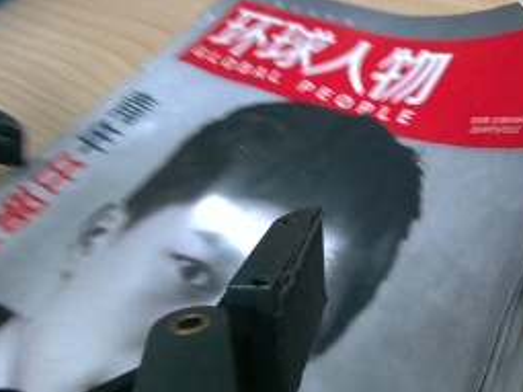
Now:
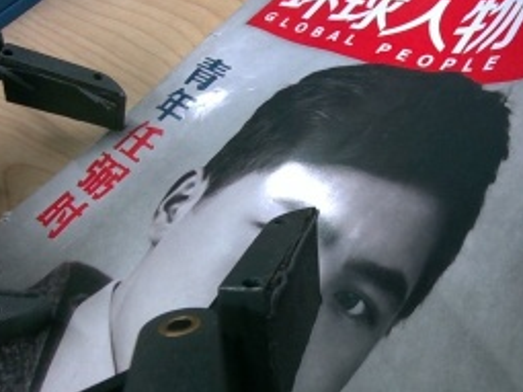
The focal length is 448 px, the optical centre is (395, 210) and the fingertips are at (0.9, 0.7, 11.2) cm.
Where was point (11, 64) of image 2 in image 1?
out of view
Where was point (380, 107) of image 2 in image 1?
[300, 144]
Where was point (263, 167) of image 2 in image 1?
[184, 200]
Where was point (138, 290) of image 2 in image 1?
[45, 324]
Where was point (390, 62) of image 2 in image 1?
[312, 101]
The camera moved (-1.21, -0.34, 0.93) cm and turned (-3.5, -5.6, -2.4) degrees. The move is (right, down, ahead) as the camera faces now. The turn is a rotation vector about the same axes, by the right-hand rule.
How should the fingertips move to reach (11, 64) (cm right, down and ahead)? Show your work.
Same point in image 1: out of view, so can't triangulate
Depth by eye ≈ 16.1 cm
Right of the camera ≈ -14.0 cm
Down from the camera ≈ -5.3 cm
From the fingertips = (right, down, depth) - fingertips = (-14.0, -5.3, 16.1) - (0.9, 0.7, 11.2) = (-14.9, -6.0, 4.9) cm
Between the fingers? no
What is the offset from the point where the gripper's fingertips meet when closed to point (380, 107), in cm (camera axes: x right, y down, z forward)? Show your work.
Same point in image 1: (300, 144)
Lens distortion: small
Without the rotation = (300, 144) rotated by (3.5, 5.6, 2.4) degrees = (348, 114)
Disparity in x = 348 - 380 = -32 px
Pixels from centre = 348 - 395 = -47 px
Depth = (focal length * move right - pixels from centre * move ahead) / disparity = (448 * (-1.21) - (-47) * 0.93) / (-32) = (-542.08 - (-43.71)) / (-32) = -498.37 / (-32) = 15.6 cm
Right of the camera = (x - centre x) * depth / focal length = (380 - 395) * 15.6 / 448 = -0.5 cm
Down from the camera = (y - centre y) * depth / focal length = (107 - 210) * 15.6 / 448 = -3.6 cm
From the fingertips = (right, down, depth) - fingertips = (-0.5, -3.6, 15.6) - (0.9, 0.7, 11.2) = (-1.4, -4.3, 4.4) cm
Between the fingers? no
